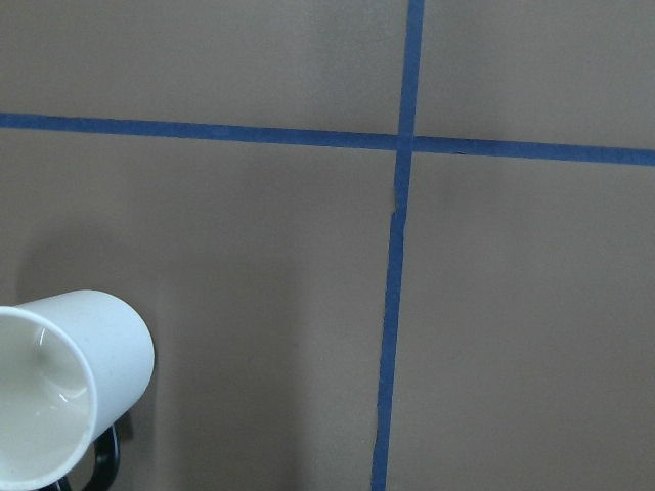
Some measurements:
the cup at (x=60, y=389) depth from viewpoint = 32.6 cm
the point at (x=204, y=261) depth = 31.7 cm
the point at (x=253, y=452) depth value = 32.3 cm
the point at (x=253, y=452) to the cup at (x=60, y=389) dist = 14.0 cm
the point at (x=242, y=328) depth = 31.9 cm
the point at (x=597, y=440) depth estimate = 31.2 cm
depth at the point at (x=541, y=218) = 30.5 cm
